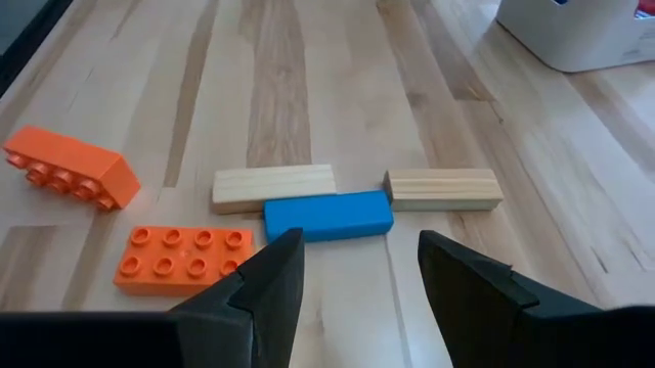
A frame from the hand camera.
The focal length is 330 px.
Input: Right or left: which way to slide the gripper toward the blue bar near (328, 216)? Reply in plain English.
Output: Aligning the TCP with the blue bar near (328, 216) requires a shift to the left.
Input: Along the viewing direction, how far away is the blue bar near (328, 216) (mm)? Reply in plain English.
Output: By my estimate, the blue bar near (328, 216) is 196 mm from the camera.
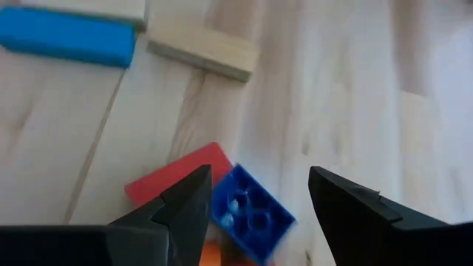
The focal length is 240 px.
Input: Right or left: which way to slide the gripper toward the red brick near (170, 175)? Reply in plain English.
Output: Aligning the TCP with the red brick near (170, 175) requires a shift to the left.
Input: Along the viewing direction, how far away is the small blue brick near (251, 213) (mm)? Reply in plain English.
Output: By my estimate, the small blue brick near (251, 213) is 133 mm from the camera.
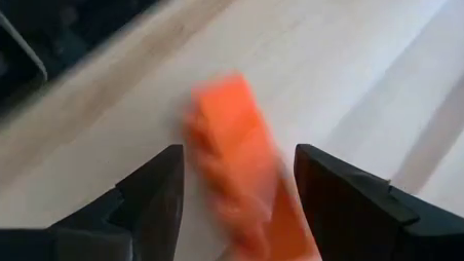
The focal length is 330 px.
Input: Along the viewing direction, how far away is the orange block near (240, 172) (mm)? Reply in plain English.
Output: By my estimate, the orange block near (240, 172) is 101 mm from the camera.
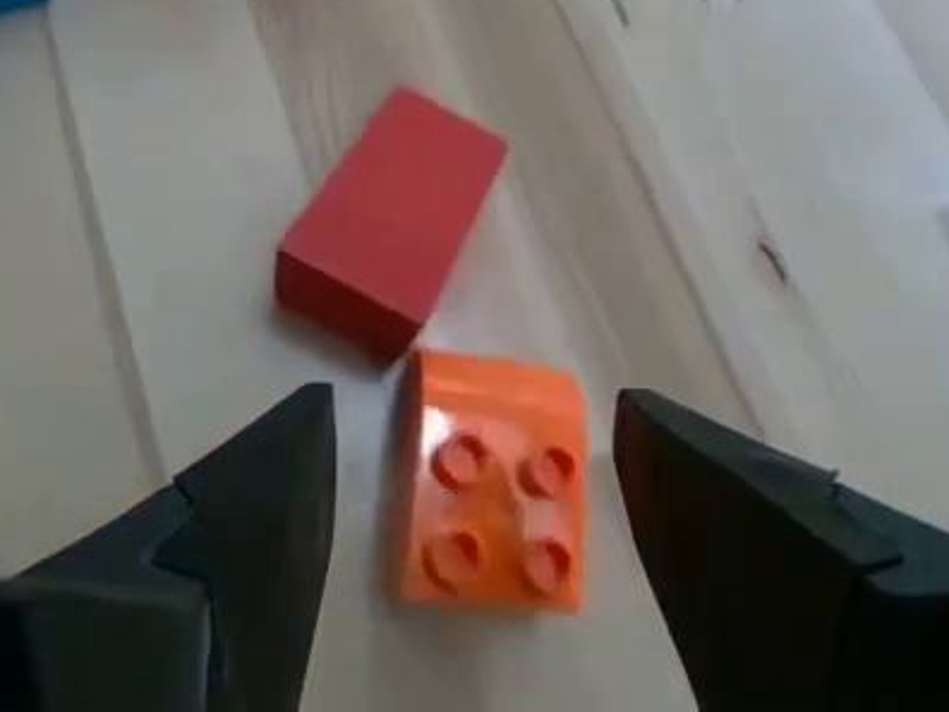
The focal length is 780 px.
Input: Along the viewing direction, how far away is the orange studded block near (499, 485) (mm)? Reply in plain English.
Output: By my estimate, the orange studded block near (499, 485) is 134 mm from the camera.
